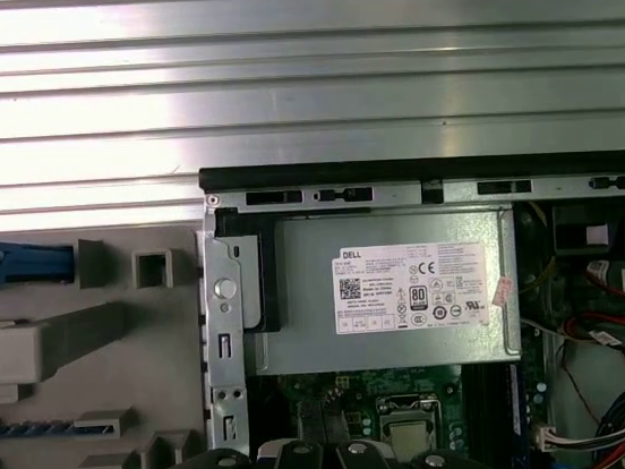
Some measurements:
Please tell me the depth of the point at (352, 261) as seen from the camera. Answer in inches.
8.8

how much behind the point at (26, 278) is the point at (199, 71)
Answer in inches.
4.3

Say how far the point at (26, 278) is from the point at (596, 134). Answer in inches.
18.1

Which one is more distant from the lens: the point at (285, 312) or the point at (596, 134)?
point at (596, 134)

